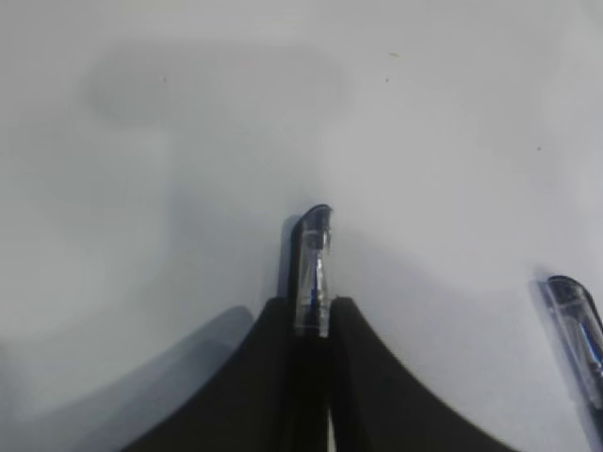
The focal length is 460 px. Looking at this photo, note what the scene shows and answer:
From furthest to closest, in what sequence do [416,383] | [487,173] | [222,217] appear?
[487,173] → [222,217] → [416,383]

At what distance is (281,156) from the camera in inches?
6.05

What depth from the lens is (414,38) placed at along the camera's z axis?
187 mm

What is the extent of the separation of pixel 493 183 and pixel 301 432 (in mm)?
105

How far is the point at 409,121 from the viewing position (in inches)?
6.65

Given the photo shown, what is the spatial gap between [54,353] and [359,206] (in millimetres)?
95

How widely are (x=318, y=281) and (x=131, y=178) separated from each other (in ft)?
0.214

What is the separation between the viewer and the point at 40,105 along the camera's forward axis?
147mm

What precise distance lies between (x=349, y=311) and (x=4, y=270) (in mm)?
92

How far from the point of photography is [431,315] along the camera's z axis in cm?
13.9

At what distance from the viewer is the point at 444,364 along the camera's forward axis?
13.4 cm

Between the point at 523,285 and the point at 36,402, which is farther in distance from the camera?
the point at 523,285

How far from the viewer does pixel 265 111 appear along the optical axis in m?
0.160

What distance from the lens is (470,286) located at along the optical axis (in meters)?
0.145

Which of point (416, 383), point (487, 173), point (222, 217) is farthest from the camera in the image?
point (487, 173)

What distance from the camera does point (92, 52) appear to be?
0.159 m

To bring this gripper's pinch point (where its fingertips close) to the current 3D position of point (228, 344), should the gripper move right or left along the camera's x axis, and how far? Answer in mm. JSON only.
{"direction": "left", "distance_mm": 22}

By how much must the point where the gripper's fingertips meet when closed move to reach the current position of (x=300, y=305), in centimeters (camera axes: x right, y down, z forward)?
(-0.3, -0.6, 0.3)

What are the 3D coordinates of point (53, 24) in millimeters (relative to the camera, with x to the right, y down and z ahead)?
(-86, -64, 161)

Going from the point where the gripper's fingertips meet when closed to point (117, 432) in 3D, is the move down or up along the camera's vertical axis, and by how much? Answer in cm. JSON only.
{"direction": "down", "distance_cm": 2.2}

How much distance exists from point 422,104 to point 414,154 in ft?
0.077

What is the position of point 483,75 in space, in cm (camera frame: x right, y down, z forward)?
(7.2, -5.3, 18.4)

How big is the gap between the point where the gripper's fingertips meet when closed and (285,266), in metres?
0.024

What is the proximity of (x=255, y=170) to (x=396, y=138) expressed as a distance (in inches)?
2.05

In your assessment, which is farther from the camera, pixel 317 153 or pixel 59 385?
pixel 317 153

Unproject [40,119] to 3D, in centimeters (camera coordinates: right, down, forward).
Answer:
(-8.1, -2.8, 14.5)
